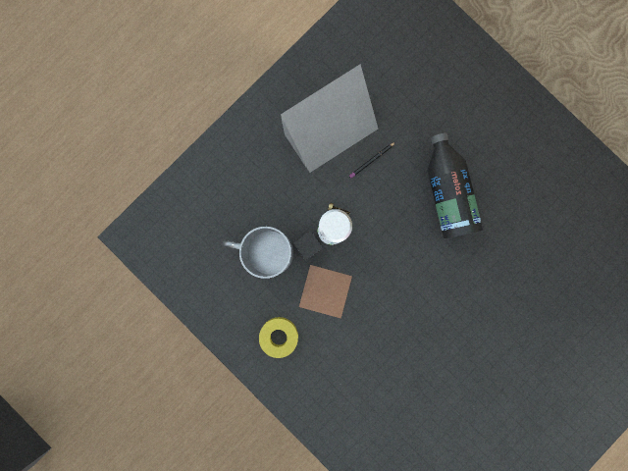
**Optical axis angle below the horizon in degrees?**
~87 degrees

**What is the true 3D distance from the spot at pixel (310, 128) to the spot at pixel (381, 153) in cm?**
~15.2 centimeters

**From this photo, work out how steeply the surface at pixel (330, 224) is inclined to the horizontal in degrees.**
~0 degrees

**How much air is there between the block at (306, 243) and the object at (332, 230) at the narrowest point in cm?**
~0.7 centimeters

